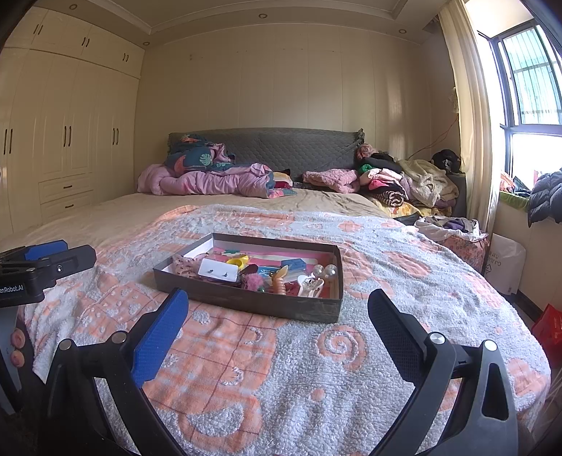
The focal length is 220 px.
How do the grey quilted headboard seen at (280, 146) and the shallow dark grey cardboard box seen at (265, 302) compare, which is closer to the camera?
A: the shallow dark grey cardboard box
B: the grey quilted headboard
A
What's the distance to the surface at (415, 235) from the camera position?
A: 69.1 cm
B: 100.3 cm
A
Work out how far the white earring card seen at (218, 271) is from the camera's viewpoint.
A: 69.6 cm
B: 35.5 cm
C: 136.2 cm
B
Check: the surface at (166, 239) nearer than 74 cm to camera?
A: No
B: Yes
B
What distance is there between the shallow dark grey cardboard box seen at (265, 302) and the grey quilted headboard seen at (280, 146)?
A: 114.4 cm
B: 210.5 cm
B
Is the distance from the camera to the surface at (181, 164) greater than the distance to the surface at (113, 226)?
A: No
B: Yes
B
